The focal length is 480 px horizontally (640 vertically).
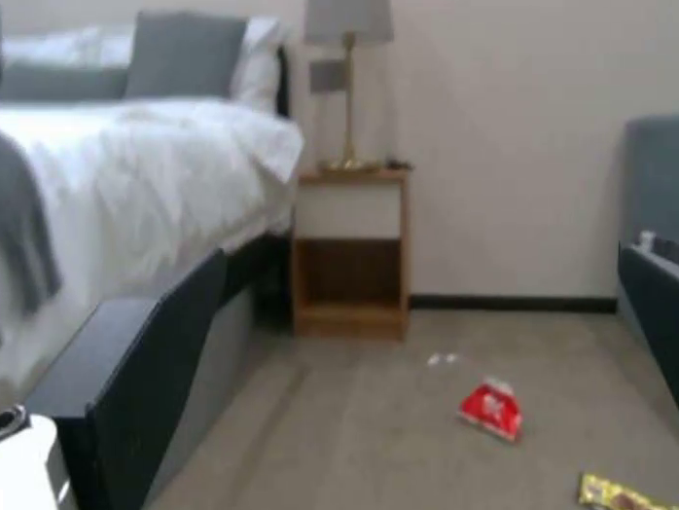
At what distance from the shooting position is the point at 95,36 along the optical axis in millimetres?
1928

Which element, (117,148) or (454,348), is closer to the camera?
(117,148)

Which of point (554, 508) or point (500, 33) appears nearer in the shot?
point (554, 508)

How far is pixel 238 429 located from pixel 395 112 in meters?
1.126

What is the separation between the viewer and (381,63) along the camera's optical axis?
6.166 ft

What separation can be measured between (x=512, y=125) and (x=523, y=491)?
119.0 centimetres

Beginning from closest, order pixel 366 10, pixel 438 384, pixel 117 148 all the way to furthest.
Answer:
pixel 117 148
pixel 438 384
pixel 366 10

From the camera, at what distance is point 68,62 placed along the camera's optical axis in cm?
183.3

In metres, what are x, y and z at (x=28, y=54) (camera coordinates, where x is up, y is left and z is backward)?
(0.560, 1.148, -1.856)

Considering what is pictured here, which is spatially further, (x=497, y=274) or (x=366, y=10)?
(x=497, y=274)

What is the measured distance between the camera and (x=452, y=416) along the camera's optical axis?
47.32 inches

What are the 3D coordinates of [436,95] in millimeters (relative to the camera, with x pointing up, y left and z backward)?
(471, -383, -1854)

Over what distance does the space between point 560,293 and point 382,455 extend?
1.141m

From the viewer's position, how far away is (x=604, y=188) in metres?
1.770

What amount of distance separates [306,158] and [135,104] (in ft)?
2.311

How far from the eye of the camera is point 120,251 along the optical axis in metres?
0.798

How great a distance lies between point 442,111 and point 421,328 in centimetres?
64.5

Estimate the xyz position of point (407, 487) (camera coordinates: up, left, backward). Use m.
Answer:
(-0.357, -0.139, -0.969)

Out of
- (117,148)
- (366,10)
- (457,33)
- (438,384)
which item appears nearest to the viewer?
(117,148)

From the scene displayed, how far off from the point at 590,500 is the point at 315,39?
4.312ft

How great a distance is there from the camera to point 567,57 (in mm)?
1734

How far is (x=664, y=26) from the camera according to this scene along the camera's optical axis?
164.8 centimetres

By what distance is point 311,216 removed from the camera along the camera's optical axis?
65.49 inches
